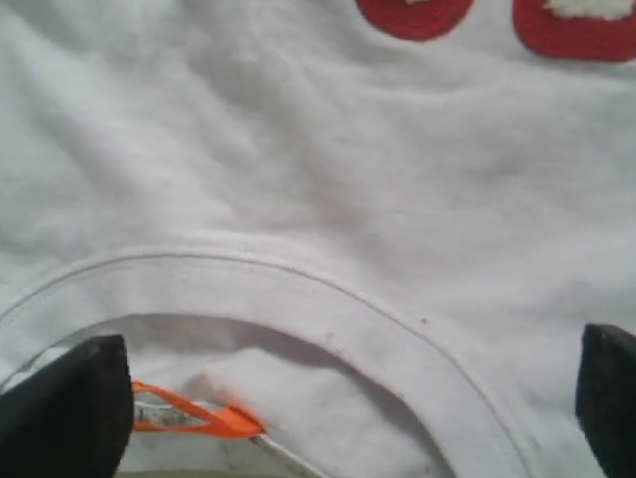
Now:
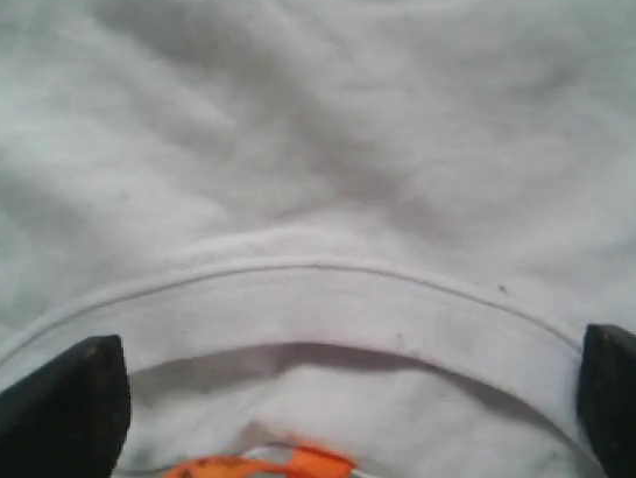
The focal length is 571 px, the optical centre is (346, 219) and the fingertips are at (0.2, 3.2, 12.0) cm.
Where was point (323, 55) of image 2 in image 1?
[329, 116]
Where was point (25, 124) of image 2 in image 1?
[120, 123]
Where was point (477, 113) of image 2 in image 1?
[435, 181]
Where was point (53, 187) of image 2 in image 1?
[122, 167]
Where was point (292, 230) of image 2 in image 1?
[278, 238]
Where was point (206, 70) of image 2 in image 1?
[248, 111]
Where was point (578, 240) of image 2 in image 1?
[495, 298]
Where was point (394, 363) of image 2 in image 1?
[322, 361]
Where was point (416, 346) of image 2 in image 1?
[342, 347]
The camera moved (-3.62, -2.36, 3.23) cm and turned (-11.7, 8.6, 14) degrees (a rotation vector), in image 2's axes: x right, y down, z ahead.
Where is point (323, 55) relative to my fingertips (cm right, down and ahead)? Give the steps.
In image 1: (329, 116)
Lens distortion: small
With the camera's turn undone = (329, 116) rotated by (11.7, -8.6, -14) degrees = (197, 6)
Shift in x = 197 - 323 = -126 px
Pixels from centre = 197 - 346 = -149 px
Depth = (focal length × move right - pixels from centre × move ahead) / shift = (571 × (-3.62) - (-149) × 3.23) / (-126) = (-2067.02 - (-481.27)) / (-126) = -1585.75 / (-126) = 12.6 cm
Right of the camera = (x - centre x) × depth / focal length = (323 - 346) × 12.6 / 571 = -0.5 cm
Down from the camera = (y - centre y) × depth / focal length = (55 - 219) × 12.6 / 571 = -3.6 cm
From the fingertips = (right, down, depth) - fingertips = (-0.5, -3.6, 12.6) - (0.2, 3.2, 12.0) = (-0.7, -6.8, 0.6) cm
Between the fingers? no
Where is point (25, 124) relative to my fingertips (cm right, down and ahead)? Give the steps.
In image 1: (120, 123)
Lens distortion: small
With the camera's turn undone = (120, 123) rotated by (11.7, -8.6, -14) degrees = (-35, 63)
Shift in y = 63 - 124 = -61 px
Pixels from centre = 63 - 219 = -156 px
Depth = (focal length × move down - pixels from centre × move ahead) / shift = (571 × (-2.36) - (-156) × 3.23) / (-61) = (-1347.56 - (-503.88)) / (-61) = -843.68 / (-61) = 13.8 cm
Right of the camera = (x - centre x) × depth / focal length = (25 - 346) × 13.8 / 571 = -7.8 cm
Down from the camera = (y - centre y) × depth / focal length = (124 - 219) × 13.8 / 571 = -2.3 cm
From the fingertips = (right, down, depth) - fingertips = (-7.8, -2.3, 13.8) - (0.2, 3.2, 12.0) = (-8.0, -5.5, 1.8) cm
Between the fingers? no
